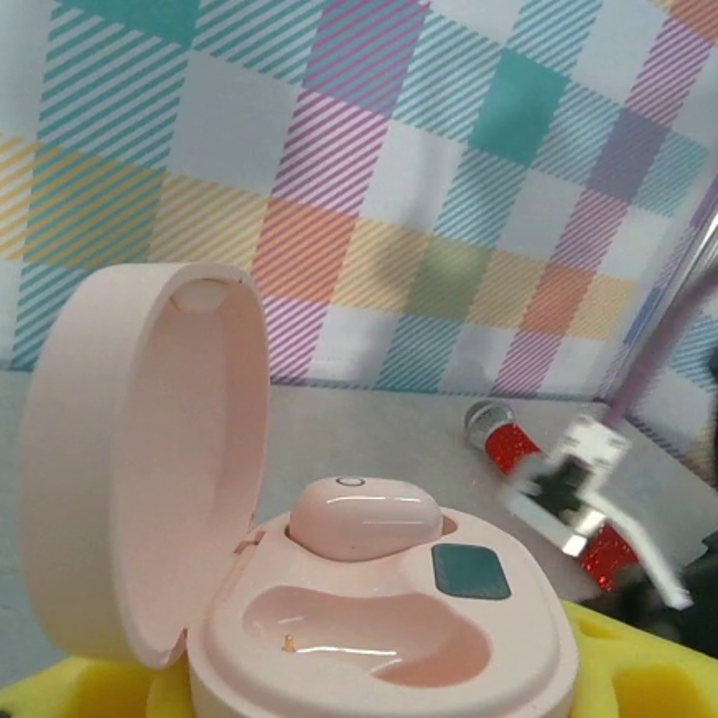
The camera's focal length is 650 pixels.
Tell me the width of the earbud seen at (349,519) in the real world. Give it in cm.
Approximately 1.0 cm.
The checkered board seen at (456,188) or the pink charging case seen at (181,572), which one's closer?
It looks like the pink charging case is nearer.
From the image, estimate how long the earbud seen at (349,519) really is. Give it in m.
It's about 0.020 m long.
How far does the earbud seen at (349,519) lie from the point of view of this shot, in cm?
It's roughly 8.1 cm from the lens.
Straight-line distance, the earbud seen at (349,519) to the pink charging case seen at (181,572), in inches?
It comes to 0.8 in.
